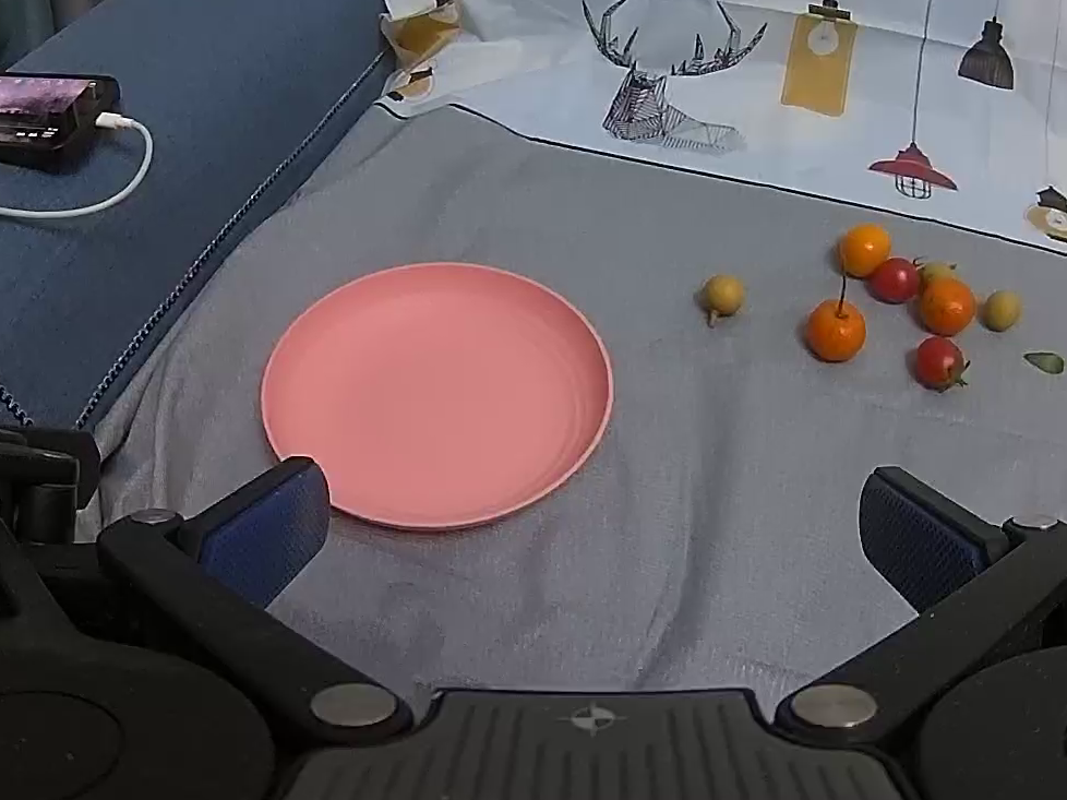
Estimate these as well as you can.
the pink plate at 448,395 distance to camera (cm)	47
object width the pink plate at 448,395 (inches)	8
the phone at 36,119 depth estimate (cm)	38
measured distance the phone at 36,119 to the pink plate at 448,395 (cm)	30
